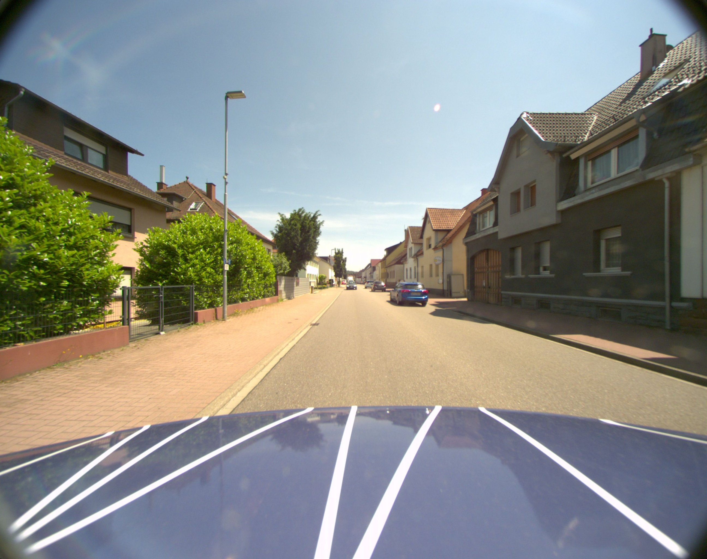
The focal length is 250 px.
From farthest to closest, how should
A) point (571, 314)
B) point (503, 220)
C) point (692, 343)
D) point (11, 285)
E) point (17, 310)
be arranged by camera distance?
point (503, 220) > point (571, 314) > point (692, 343) > point (17, 310) > point (11, 285)

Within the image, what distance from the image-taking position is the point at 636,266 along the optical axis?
24.4 feet

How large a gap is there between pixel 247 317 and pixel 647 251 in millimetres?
13531

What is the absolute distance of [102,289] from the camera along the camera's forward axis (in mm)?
5003

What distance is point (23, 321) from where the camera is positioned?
154 inches

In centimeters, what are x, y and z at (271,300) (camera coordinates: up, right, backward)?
(-106, -496, -1475)

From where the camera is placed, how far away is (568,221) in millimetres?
9798

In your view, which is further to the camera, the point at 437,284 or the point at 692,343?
the point at 437,284

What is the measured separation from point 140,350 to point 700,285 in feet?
44.1

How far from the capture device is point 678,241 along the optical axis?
645 centimetres

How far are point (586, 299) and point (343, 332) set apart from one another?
29.0 ft

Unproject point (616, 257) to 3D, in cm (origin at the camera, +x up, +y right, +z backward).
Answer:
(83, 885, -841)

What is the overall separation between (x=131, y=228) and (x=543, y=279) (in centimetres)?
1902

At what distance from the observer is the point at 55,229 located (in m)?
4.32

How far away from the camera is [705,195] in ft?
19.8

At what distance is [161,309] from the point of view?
311 inches

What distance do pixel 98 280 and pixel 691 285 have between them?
1363 cm

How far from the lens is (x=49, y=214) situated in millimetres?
4222

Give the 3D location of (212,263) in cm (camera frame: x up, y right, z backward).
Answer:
(66, -503, -875)

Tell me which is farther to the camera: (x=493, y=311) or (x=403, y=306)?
(x=403, y=306)

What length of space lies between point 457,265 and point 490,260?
6.41 m

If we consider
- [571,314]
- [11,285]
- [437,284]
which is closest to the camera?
[11,285]

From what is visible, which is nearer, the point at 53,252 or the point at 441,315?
the point at 53,252
